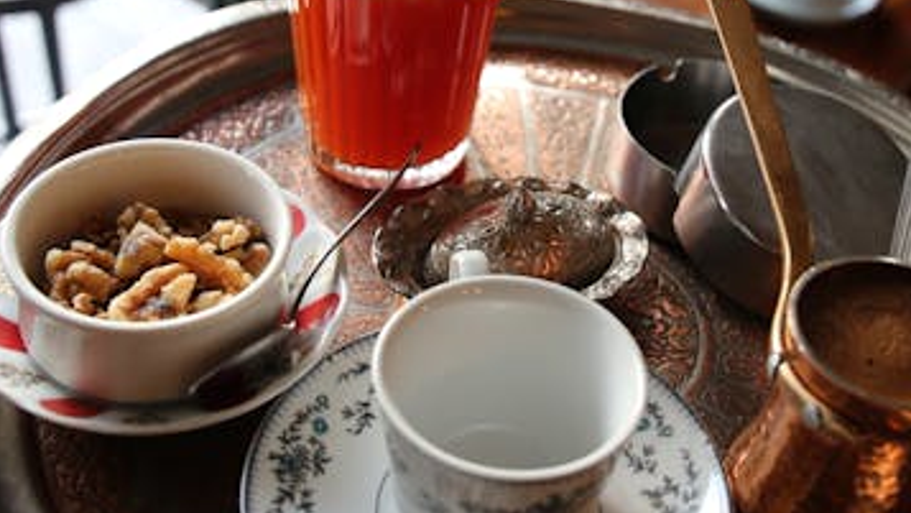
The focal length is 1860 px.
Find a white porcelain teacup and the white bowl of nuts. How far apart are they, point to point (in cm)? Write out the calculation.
White porcelain teacup: at (503, 417), depth: about 45.5 cm
White bowl of nuts: at (146, 264), depth: about 46.7 cm
Gap across the image: about 9.7 cm
Depth gap = 46.7 - 45.5 = 1.2 cm
Total distance = sqrt(gap across the image^2 + depth gap^2) = sqrt(9.7^2 + 1.2^2) = 9.8 cm
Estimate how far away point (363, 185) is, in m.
0.574
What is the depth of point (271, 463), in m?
0.456
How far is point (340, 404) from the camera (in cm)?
47.5
